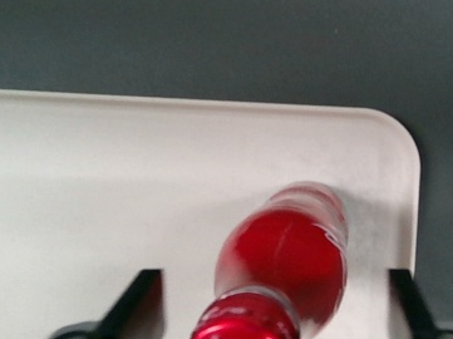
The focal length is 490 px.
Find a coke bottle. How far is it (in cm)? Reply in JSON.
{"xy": [281, 271], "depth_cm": 15.9}
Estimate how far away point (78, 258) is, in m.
0.308
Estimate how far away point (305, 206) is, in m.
0.206
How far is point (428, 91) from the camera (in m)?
0.300
